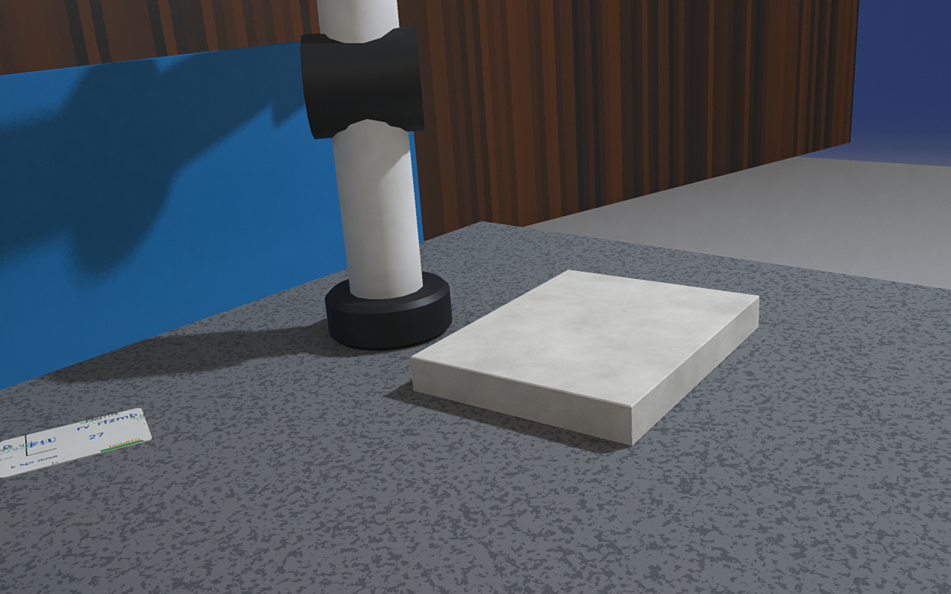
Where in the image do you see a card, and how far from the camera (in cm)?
(72, 442), 56.5 cm

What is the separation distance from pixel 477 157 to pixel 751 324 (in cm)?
299.3

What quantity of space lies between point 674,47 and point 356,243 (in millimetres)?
3708

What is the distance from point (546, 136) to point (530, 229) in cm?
286.1

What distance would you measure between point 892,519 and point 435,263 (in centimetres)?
53.0

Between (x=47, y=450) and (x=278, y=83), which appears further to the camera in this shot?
(x=278, y=83)

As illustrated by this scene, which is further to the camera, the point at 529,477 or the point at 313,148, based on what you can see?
the point at 313,148

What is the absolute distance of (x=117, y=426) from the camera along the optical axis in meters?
0.58

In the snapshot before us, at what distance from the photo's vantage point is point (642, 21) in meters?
3.93

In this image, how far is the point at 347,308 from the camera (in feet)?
2.20

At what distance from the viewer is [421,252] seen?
3.027ft

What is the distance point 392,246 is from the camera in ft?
2.19

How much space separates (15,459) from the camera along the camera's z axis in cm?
54.8

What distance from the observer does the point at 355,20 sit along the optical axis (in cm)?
62.2

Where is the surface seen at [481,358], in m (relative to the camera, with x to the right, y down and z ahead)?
(0.004, 0.040, 0.581)

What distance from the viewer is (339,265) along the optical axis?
1021mm

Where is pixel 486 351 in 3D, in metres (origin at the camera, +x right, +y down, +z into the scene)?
(0.007, 0.036, 0.593)
